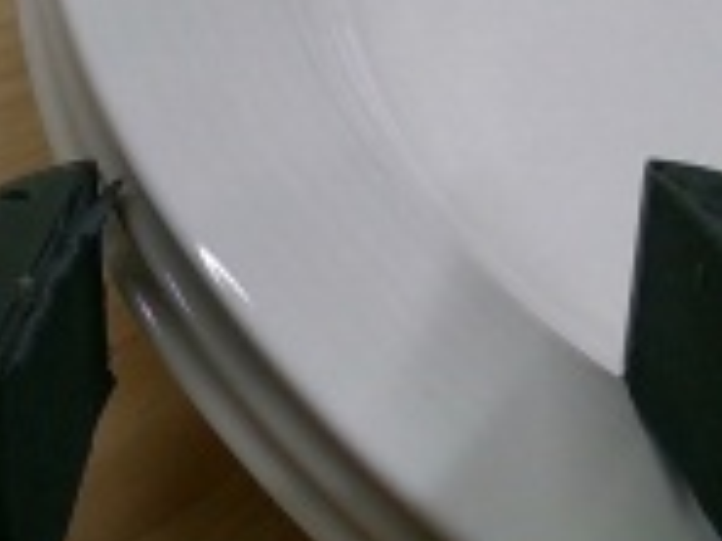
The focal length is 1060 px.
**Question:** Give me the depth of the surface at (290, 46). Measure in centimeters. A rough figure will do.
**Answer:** 10

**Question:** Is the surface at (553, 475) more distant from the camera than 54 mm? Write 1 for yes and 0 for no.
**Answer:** 1

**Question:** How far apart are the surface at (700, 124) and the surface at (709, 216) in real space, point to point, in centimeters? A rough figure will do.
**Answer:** 10

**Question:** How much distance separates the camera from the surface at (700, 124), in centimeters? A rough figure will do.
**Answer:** 18

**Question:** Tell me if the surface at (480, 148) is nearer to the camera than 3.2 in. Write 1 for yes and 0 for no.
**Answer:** 0

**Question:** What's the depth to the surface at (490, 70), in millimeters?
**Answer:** 167

